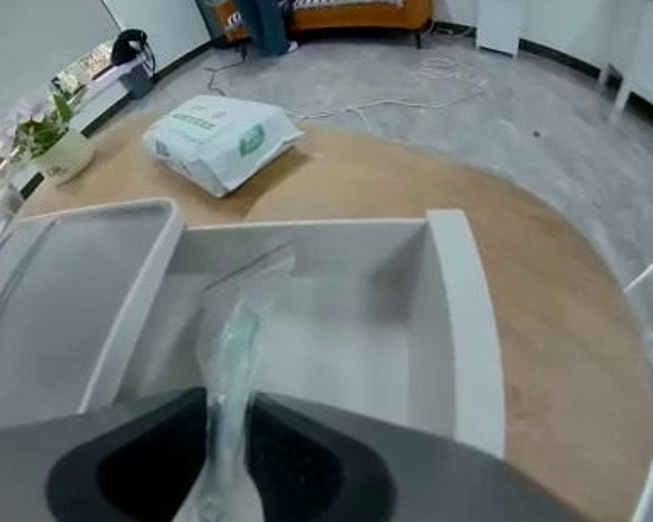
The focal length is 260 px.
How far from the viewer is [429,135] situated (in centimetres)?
108.8

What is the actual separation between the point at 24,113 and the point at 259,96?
1.523 meters

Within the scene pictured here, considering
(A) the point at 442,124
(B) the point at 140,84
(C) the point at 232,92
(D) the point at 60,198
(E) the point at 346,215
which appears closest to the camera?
(E) the point at 346,215

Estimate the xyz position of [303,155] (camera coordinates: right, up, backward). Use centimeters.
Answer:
(-2.1, 12.0, -28.5)

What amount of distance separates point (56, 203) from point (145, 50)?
3070 mm

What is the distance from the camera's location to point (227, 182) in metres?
0.235

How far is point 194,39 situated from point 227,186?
12.458 feet

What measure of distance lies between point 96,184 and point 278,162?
34.7 cm

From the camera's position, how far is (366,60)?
160.0cm

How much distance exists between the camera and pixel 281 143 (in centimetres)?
26.2

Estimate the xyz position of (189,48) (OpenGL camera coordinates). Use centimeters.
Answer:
(-147.2, 278.1, -240.6)

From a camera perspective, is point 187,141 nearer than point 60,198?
Yes

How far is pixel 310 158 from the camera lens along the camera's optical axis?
0.280m

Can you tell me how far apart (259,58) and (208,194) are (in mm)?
2464

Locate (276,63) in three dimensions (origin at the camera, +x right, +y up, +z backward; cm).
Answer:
(-28.2, 159.4, -178.6)

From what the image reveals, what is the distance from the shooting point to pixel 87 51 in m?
1.449

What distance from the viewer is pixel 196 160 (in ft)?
0.733

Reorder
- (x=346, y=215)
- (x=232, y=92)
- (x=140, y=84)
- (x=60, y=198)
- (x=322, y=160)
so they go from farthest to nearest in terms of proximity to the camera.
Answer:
(x=140, y=84), (x=232, y=92), (x=60, y=198), (x=322, y=160), (x=346, y=215)

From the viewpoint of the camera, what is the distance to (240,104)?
0.884 ft

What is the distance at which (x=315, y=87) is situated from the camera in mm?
1440

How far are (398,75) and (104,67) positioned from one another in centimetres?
295.0

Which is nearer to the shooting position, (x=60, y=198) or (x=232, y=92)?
(x=60, y=198)

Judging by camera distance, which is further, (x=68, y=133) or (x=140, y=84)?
(x=140, y=84)
